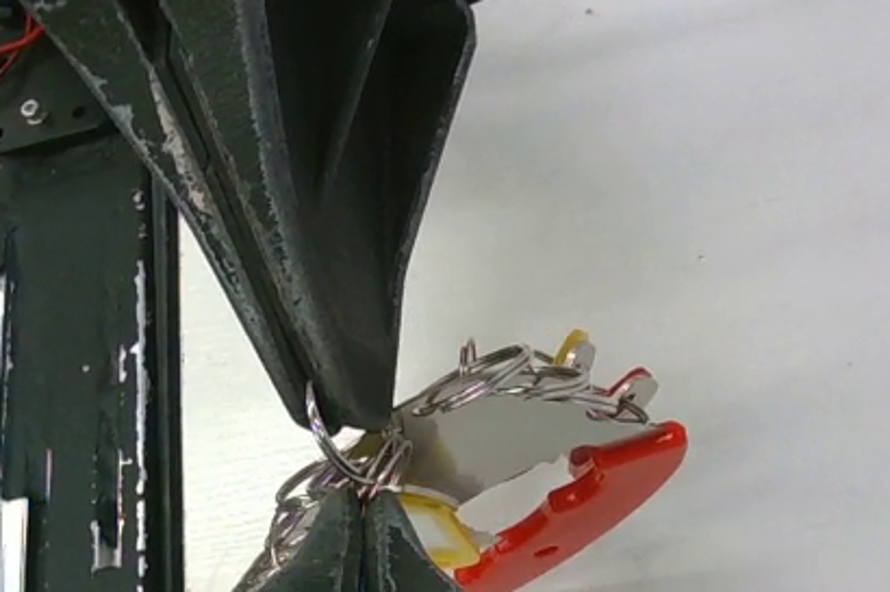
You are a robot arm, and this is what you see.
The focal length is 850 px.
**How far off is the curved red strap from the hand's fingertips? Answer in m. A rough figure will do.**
approximately 0.06 meters

